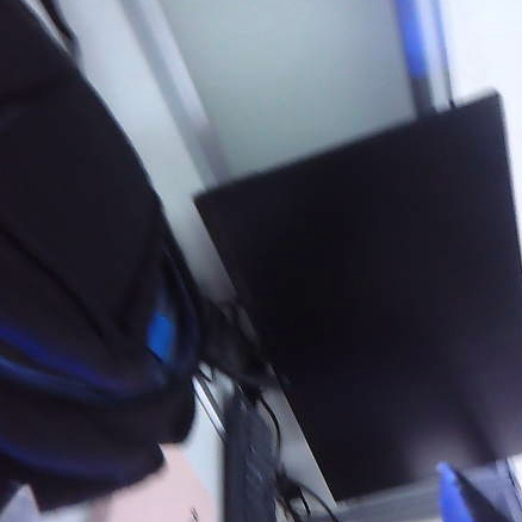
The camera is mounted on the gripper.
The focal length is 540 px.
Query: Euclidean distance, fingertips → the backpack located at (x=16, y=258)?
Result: about 5.4 inches
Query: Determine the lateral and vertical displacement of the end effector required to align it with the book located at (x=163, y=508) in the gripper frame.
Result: 3.7 inches left / 12.1 inches down
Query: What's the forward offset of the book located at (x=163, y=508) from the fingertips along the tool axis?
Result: about 9.1 inches
